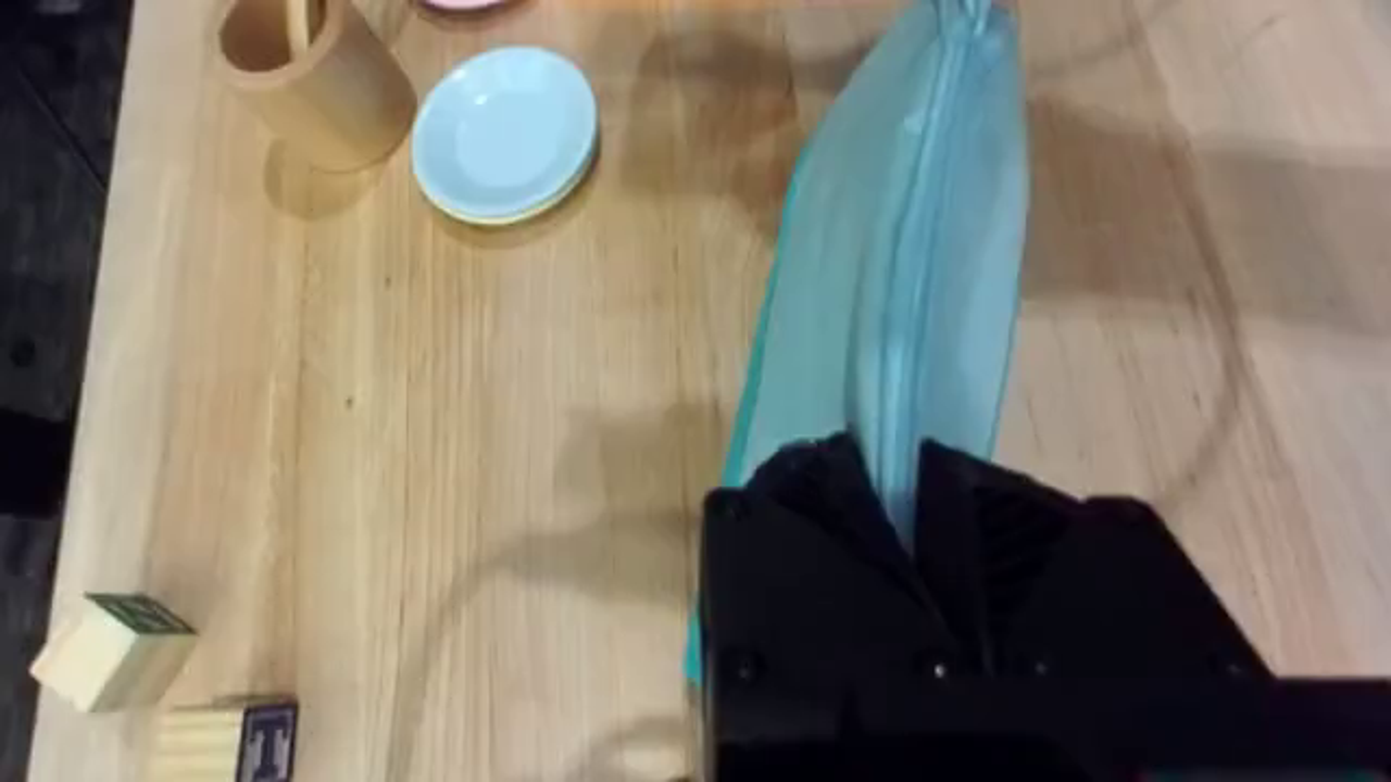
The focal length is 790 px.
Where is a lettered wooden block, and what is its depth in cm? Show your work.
Pixel: (114, 654)
Opposite edges: (69, 622), (166, 688)
Span in pixels = √((166 − 69)² + (688 − 622)²) = 117 px
Actual span ≈ 3.9 cm
Depth = focal length × actual span ÷ span in pixels = 790 × 3.9 ÷ 117 = 26.3 cm
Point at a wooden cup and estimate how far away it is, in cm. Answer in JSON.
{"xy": [331, 96], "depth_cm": 30.8}
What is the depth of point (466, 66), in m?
0.33
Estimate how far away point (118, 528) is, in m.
0.31
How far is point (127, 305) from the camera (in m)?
0.34
